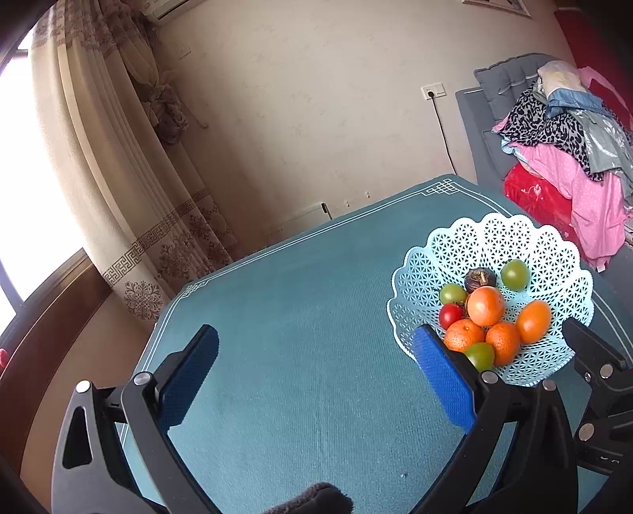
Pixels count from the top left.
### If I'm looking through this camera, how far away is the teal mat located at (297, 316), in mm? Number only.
343

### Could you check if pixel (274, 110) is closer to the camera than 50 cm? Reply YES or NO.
NO

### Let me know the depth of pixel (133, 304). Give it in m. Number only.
0.578

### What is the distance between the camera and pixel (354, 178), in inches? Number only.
54.9

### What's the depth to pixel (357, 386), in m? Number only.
0.221

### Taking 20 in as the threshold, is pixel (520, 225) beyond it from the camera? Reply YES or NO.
NO

